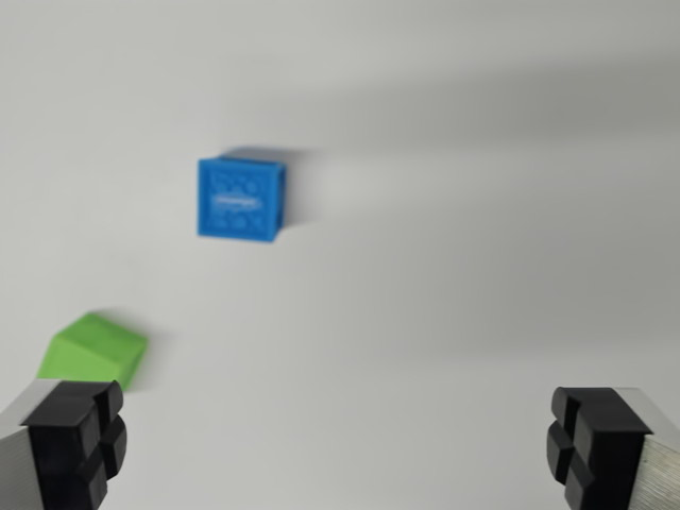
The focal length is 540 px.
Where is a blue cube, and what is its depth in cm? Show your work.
Pixel: (241, 191)
Edge pixels: (238, 237), (243, 159)
Apparent span = sqrt((243 - 238)**2 + (237 - 159)**2) = 78 px
Physical span ~ 5.4 cm
Distance = focal length * physical span / apparent span = 540 * 5.4 / 78 = 37.4 cm
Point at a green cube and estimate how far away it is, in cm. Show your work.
Pixel: (96, 350)
Edge pixels: (52, 339), (132, 375)
Apparent span = sqrt((132 - 52)**2 + (375 - 339)**2) = 88 px
Physical span ~ 6.6 cm
Distance = focal length * physical span / apparent span = 540 * 6.6 / 88 = 40.5 cm
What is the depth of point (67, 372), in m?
0.40
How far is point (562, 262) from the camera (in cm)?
42.9
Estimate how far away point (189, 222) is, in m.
0.43
